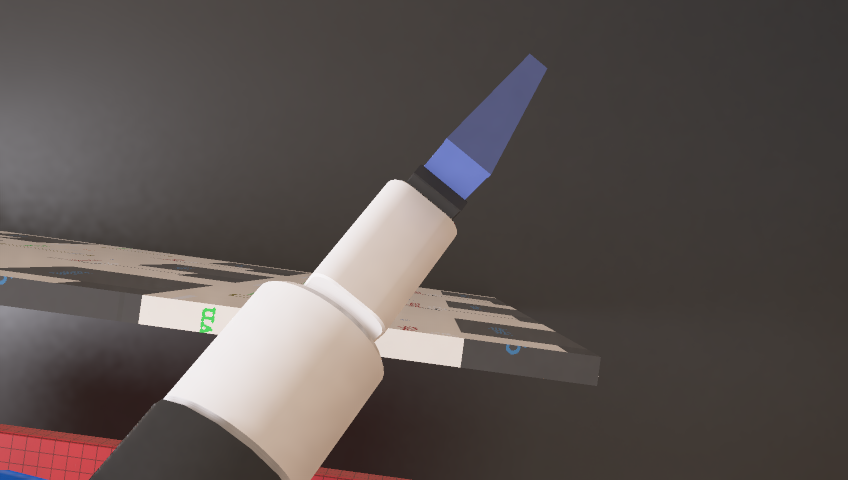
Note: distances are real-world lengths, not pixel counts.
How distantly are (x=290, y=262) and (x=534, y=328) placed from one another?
0.808 metres

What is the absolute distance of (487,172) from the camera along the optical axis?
13.57 inches

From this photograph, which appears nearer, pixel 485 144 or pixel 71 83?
pixel 485 144

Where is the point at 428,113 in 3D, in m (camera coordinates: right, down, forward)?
(0.008, -0.218, 1.597)

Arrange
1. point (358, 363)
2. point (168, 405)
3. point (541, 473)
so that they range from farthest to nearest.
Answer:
point (541, 473), point (358, 363), point (168, 405)

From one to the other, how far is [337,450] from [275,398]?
4.274 feet

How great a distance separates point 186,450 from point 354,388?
2.62 inches

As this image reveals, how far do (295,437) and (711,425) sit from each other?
4.573 ft

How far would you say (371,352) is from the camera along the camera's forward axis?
35.0 centimetres

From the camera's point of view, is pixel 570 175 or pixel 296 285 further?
pixel 570 175

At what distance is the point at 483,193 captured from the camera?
159.5 centimetres

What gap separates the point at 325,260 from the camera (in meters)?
0.346

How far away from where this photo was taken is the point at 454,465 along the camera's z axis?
1.586m

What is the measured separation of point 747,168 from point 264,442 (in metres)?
1.430

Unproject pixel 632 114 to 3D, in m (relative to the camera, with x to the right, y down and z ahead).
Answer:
(0.359, -0.216, 1.597)

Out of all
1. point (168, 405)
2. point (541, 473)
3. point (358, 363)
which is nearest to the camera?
point (168, 405)

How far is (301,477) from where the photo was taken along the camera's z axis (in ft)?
1.084

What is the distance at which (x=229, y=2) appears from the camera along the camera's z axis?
160.1cm

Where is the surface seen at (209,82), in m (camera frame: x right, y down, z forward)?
(-0.369, -0.271, 1.599)

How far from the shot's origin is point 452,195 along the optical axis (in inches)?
14.27

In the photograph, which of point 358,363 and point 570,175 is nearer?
point 358,363

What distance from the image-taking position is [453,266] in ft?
5.224

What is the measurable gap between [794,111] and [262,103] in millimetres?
915
